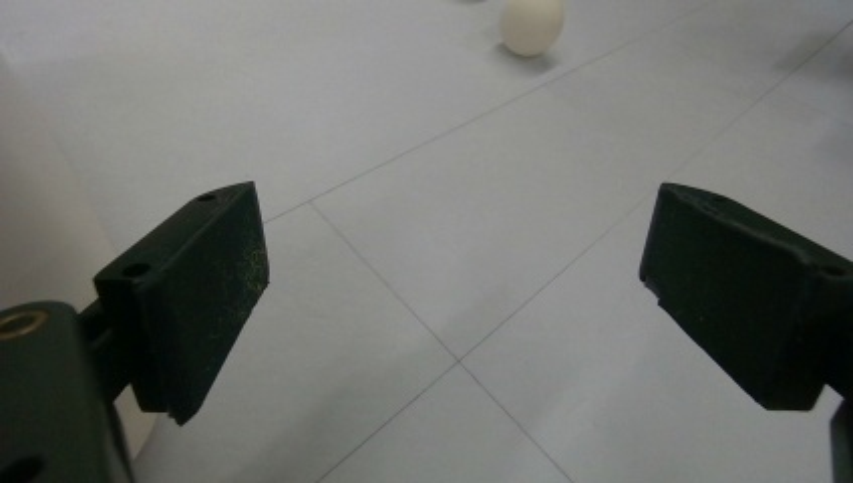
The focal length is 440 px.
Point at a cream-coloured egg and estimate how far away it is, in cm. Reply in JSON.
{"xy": [522, 37], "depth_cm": 26.4}
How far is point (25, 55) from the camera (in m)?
0.227
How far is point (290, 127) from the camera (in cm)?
21.5
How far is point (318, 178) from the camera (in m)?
0.196
